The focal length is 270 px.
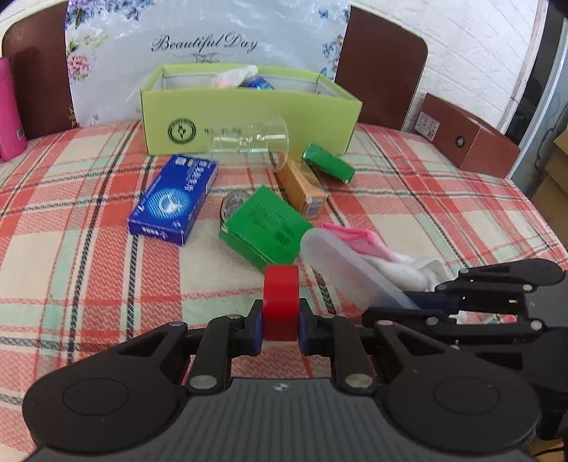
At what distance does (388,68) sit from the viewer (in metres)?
0.424

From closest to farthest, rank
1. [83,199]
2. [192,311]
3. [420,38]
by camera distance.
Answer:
[192,311] < [83,199] < [420,38]

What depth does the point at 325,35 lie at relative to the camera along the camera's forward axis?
13.95 inches

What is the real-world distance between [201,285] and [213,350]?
128 mm

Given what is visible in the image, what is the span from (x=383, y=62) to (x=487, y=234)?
38.0cm

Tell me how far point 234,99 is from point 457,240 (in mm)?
336

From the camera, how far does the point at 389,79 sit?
1.447ft

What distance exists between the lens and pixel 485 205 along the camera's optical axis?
1.296ft

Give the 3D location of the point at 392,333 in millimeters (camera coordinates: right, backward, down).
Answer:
(40, -84, 33)

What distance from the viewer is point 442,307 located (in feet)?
0.472

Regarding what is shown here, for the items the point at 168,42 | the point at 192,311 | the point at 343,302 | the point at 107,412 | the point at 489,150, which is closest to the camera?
the point at 107,412

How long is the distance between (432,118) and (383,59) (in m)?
0.191

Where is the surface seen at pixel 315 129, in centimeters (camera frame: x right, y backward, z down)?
(4.5, -32.4, -14.6)

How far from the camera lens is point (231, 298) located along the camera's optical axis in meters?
0.195

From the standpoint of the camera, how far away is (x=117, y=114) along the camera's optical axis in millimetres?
362

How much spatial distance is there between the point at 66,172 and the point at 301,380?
36.3 cm

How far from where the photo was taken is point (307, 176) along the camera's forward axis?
26.4 centimetres

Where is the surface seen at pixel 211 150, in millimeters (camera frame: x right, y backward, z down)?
(-78, -280, -102)

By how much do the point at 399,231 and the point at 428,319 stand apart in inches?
7.02

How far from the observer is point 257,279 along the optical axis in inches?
8.27

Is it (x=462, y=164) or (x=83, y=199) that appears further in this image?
(x=462, y=164)

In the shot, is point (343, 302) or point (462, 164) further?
point (462, 164)
